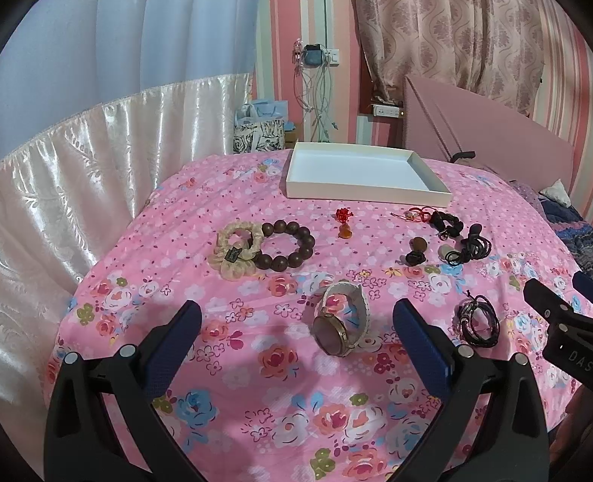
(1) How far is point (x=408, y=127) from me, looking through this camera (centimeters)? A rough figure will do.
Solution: 99 cm.
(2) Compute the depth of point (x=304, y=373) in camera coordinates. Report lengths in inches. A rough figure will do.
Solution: 8 in.
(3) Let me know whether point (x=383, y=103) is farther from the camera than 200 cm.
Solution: No.
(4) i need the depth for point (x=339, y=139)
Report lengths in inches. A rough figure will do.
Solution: 47 in.
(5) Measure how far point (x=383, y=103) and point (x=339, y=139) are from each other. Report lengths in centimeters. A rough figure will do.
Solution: 33 cm.
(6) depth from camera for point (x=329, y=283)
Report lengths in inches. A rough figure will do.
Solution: 11 in.
